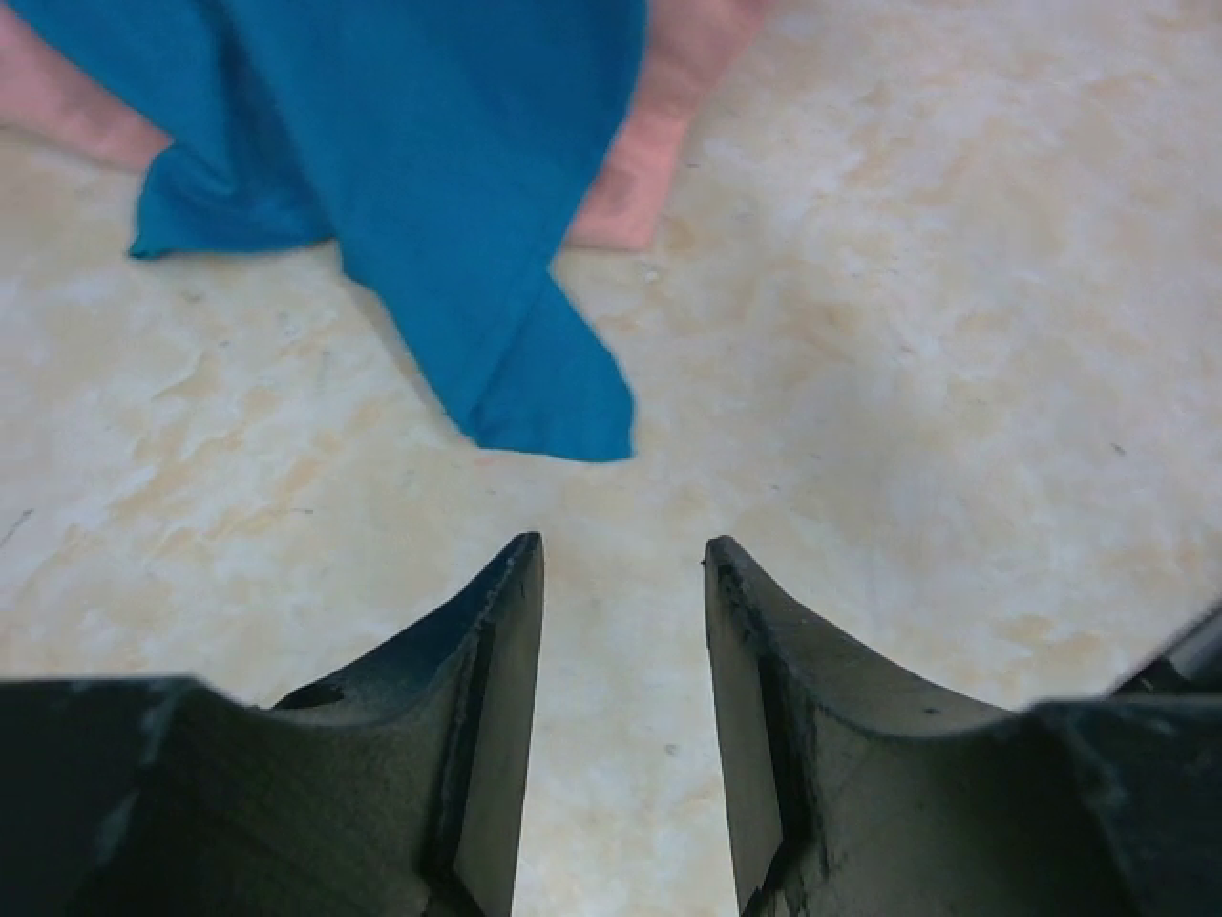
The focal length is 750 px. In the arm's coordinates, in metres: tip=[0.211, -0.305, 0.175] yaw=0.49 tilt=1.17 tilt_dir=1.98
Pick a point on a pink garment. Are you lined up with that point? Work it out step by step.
Pink garment: pixel (697, 37)
Spot straight below the gripper: (559, 619)
Error right in the picture: about 0.036 m
Error up in the picture: about 0.199 m
Picture right, in the arm's axes = (cos(yaw), sin(yaw)) = (cos(0.49), sin(0.49)) = (0.882, 0.471)
Picture up, in the arm's axes = (-sin(yaw), cos(yaw)) = (-0.471, 0.882)
Move = error right * picture right + error up * picture up = 0.036 * (0.882, 0.471) + 0.199 * (-0.471, 0.882) = (-0.062, 0.192) m
Goal = tip + move = (0.211, -0.305) + (-0.062, 0.192) = (0.149, -0.113) m
Distance to move = sqrt((-0.062)^2 + 0.192^2) = 0.202 m
Lined up (within 0.02 m)? 0.202 >= 0.02, so no
